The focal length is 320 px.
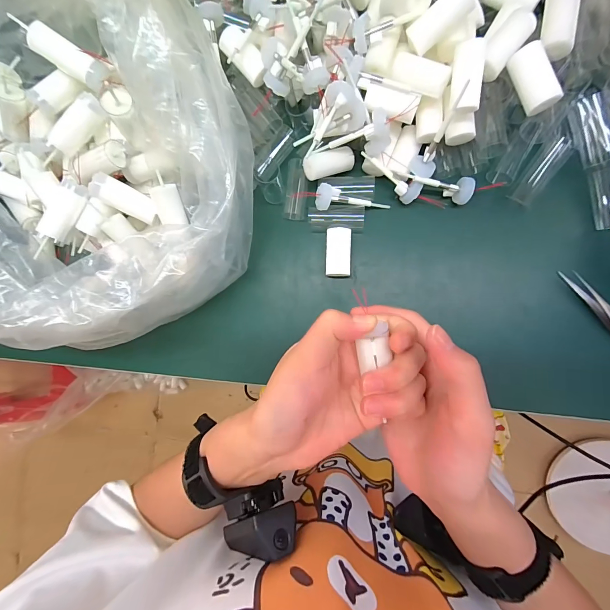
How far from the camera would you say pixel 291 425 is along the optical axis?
172mm

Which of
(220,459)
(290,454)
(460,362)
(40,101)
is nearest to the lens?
(460,362)

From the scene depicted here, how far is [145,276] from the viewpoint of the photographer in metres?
0.212

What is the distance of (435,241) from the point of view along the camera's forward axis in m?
0.271

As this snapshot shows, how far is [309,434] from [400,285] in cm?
15.0

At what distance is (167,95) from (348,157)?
14.2cm

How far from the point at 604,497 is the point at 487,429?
1.128 meters

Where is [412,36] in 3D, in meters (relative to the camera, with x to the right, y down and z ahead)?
(0.076, -0.190, 0.223)

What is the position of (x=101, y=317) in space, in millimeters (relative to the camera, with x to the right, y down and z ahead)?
(-139, 9, 216)

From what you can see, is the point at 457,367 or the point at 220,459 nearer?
the point at 457,367

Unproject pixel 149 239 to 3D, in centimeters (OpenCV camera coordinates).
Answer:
(-10.3, -4.4, 20.9)

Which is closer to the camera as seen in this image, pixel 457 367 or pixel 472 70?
pixel 457 367

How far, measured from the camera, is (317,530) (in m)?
0.233

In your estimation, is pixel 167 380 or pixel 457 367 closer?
pixel 457 367

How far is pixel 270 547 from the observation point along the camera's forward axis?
0.675ft

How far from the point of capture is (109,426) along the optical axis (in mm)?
1204

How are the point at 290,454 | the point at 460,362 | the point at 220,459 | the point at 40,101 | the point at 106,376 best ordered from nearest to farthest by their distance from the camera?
the point at 460,362, the point at 290,454, the point at 220,459, the point at 40,101, the point at 106,376

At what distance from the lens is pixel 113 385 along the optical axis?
103.3cm

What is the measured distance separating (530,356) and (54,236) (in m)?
0.408

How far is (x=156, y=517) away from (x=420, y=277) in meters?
0.300

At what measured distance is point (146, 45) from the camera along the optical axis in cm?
19.0

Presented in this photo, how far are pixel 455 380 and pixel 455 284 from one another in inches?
5.16

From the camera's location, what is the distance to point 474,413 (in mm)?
158
